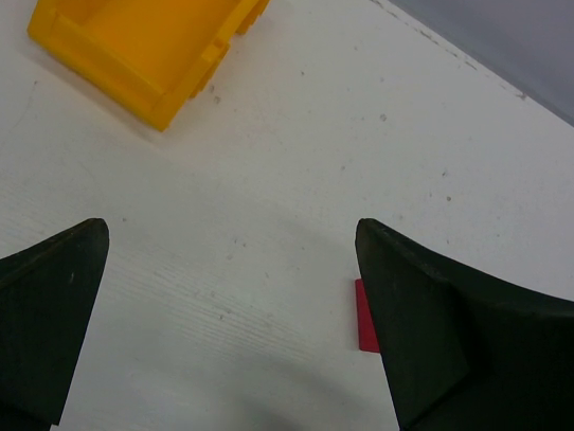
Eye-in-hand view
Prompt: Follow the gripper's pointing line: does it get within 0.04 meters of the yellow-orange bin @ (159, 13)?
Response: nope

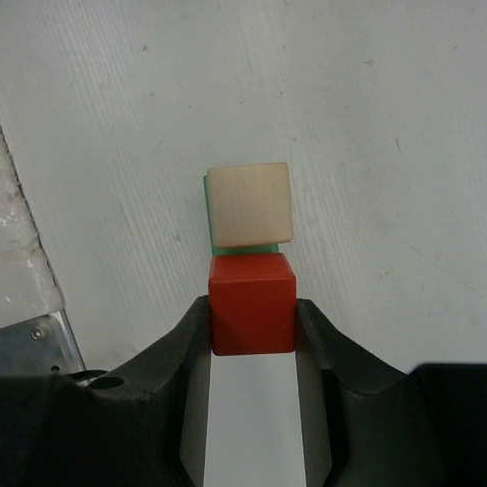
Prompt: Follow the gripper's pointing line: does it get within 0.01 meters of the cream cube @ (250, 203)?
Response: nope

